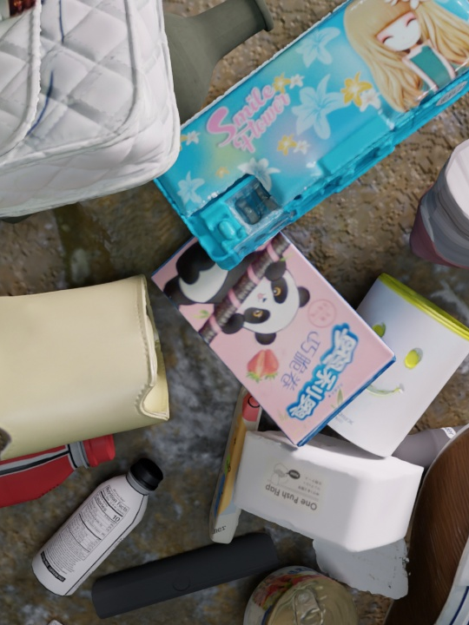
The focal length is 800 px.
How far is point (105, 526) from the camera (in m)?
0.571
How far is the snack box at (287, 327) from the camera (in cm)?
53.2
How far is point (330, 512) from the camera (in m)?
0.536
